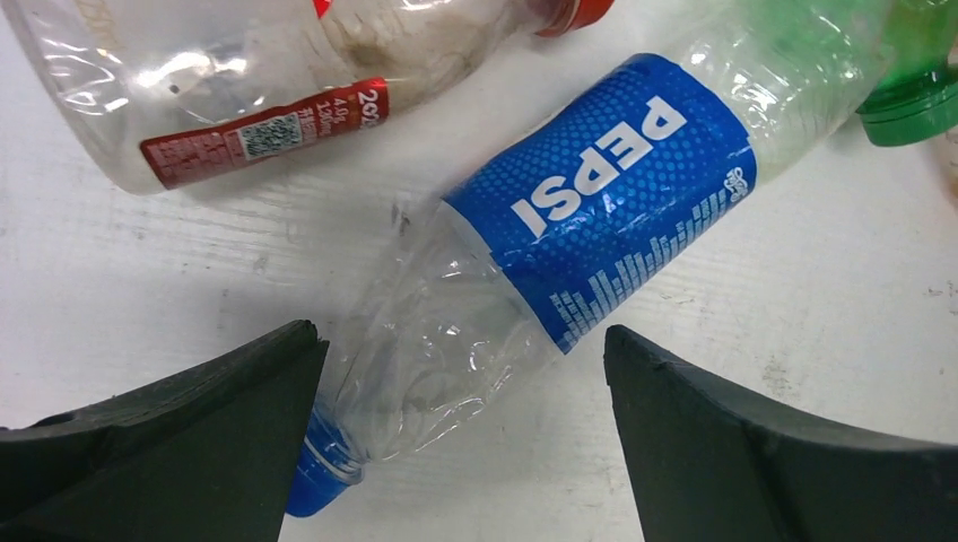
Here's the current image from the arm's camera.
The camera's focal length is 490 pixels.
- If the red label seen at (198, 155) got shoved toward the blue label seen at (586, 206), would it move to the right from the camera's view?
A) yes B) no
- A
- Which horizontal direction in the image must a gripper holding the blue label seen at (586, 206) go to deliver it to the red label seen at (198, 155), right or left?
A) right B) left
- B
